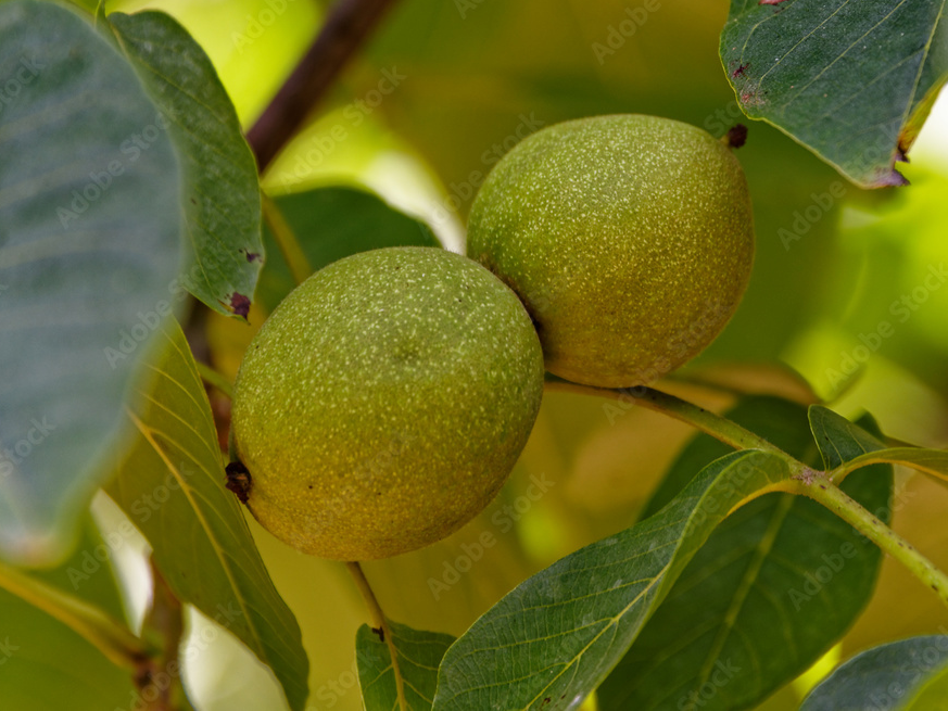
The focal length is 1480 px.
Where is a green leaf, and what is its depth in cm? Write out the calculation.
Location: (203, 161)
Endpoints: (155, 11), (244, 317)
Size in pixels = √((244 − 155)² + (317 − 11)²) = 319 px
Real size ≈ 4.8 cm
Depth = focal length × real size ÷ size in pixels = 1480 × 4.8 ÷ 319 = 22.3 cm
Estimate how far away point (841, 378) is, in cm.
32.1
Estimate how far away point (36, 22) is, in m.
0.177
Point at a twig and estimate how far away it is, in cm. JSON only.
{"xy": [39, 596], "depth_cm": 25.3}
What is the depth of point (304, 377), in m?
0.207
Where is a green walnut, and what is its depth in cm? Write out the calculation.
Location: (384, 402)
Endpoints: (269, 530), (497, 280)
Size in pixels = √((497 − 269)² + (530 − 280)²) = 338 px
Real size ≈ 4.8 cm
Depth = focal length × real size ÷ size in pixels = 1480 × 4.8 ÷ 338 = 21.0 cm
